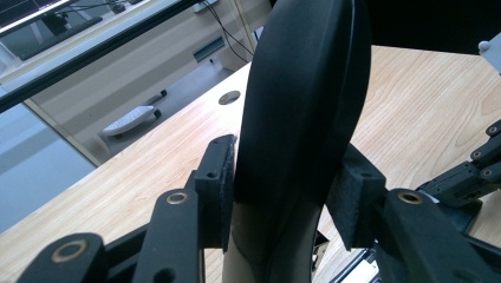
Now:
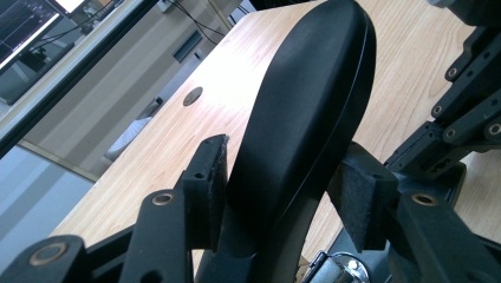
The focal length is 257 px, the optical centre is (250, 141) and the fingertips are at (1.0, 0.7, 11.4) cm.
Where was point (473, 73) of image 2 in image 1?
out of view
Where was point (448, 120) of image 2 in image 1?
[484, 164]
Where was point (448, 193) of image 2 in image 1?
[469, 219]
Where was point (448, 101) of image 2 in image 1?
[487, 150]
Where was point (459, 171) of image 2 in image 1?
[476, 206]
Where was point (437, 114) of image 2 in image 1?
[477, 157]
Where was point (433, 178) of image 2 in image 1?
[460, 205]
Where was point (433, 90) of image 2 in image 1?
[459, 141]
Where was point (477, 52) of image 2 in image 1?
out of view
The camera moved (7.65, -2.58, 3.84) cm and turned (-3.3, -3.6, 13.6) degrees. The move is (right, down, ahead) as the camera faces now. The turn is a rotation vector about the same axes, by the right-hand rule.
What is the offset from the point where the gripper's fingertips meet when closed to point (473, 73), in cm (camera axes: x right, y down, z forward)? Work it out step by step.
In image 1: out of view, so can't triangulate
Depth by eye ≈ 13.1 cm
Right of the camera = (x - centre x) × depth / focal length = (473 - 250) × 13.1 / 257 = 11.4 cm
Down from the camera = (y - centre y) × depth / focal length = (73 - 141) × 13.1 / 257 = -3.5 cm
Offset = (right, down, depth) - fingertips = (11.4, -3.5, 13.1) - (1.0, 0.7, 11.4) = (10.4, -4.2, 1.7) cm
Between the fingers? no
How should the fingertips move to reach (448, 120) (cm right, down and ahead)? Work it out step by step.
In image 1: (484, 164)
Lens distortion: small
Without the rotation = (484, 164) rotated by (3.3, 3.6, -13.6) degrees = (513, 89)
Parallax in x = 513 - 448 = 65 px
Pixels from centre = 513 - 250 = 263 px
Depth = (focal length × move right - pixels from centre × move ahead) / parallax = (257 × 7.65 - 263 × 3.84) / 65 = (1966.05 - 1009.92) / 65 = 956.13 / 65 = 14.7 cm
Right of the camera = (x - centre x) × depth / focal length = (448 - 250) × 14.7 / 257 = 11.3 cm
Down from the camera = (y - centre y) × depth / focal length = (120 - 141) × 14.7 / 257 = -1.2 cm
Offset = (right, down, depth) - fingertips = (11.3, -1.2, 14.7) - (1.0, 0.7, 11.4) = (10.3, -1.9, 3.3) cm
Between the fingers? no
